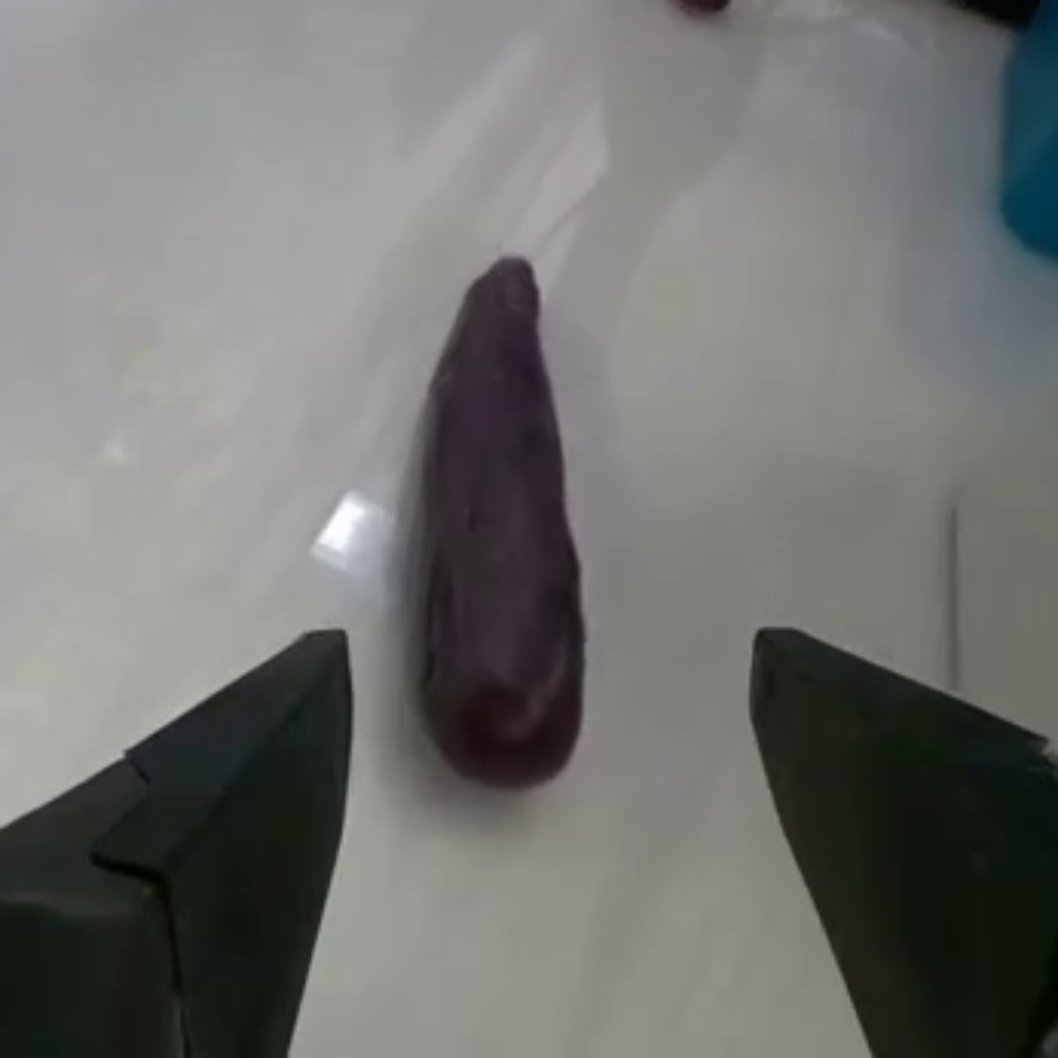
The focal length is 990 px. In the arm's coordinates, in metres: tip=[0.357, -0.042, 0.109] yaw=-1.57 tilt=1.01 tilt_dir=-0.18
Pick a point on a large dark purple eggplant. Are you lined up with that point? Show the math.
Large dark purple eggplant: at (496, 524)
Going straight down, the gripper lands at: (361, 931)
Gap right in the picture ~ 0.016 m
Gap up in the picture ~ 0.073 m
Picture right, in the arm's axes = (cos(yaw), sin(yaw)) = (cos(-1.57), sin(-1.57)) = (0.001, -1.000)
Picture up, in the arm's axes = (-sin(yaw), cos(yaw)) = (1.000, 0.001)
Move = gap right * picture right + gap up * picture up = 0.016 * (0.001, -1.000) + 0.073 * (1.000, 0.001) = (0.073, -0.016) m
Goal = tip + move = (0.357, -0.042) + (0.073, -0.016) = (0.430, -0.058) m
Length of the move = sqrt(0.073**2 + (-0.016)**2) = 0.075 m
Lined up (within 0.02 m)? 0.075 >= 0.02, so no
